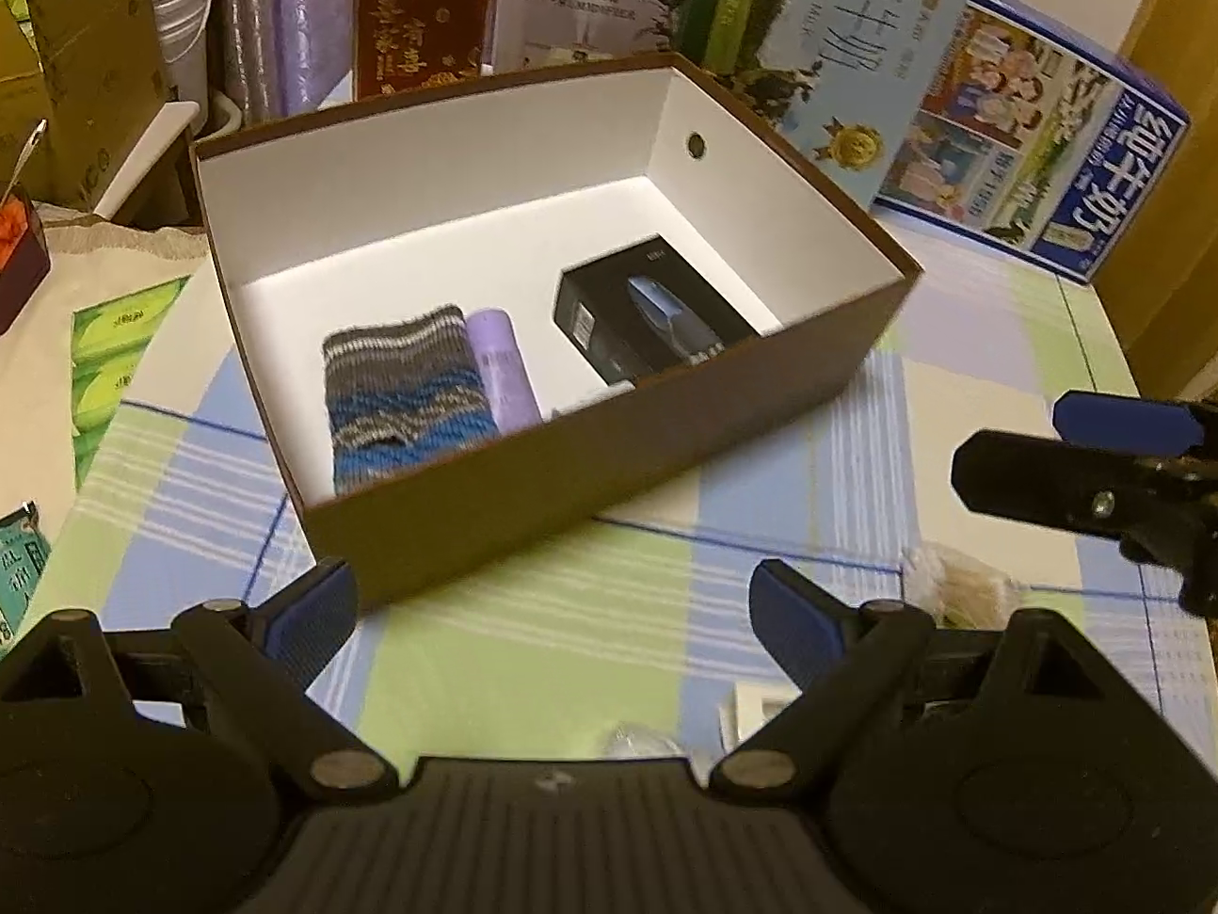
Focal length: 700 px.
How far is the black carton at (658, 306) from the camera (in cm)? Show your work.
Physical size ≈ 9.4 cm
Edges: (568, 340), (712, 287)
Apparent size = sqrt((712 - 568)^2 + (340 - 287)^2) = 153 px
Depth = focal length * physical size / apparent size = 700 * 9.4 / 153 = 43.0 cm
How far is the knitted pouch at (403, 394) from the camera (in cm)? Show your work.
Physical size ≈ 8.5 cm
Edges: (328, 417), (479, 372)
Apparent size = sqrt((479 - 328)^2 + (417 - 372)^2) = 158 px
Depth = focal length * physical size / apparent size = 700 * 8.5 / 158 = 37.7 cm
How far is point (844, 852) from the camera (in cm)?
4.6
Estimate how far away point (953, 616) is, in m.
0.34
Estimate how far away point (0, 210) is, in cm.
72.2
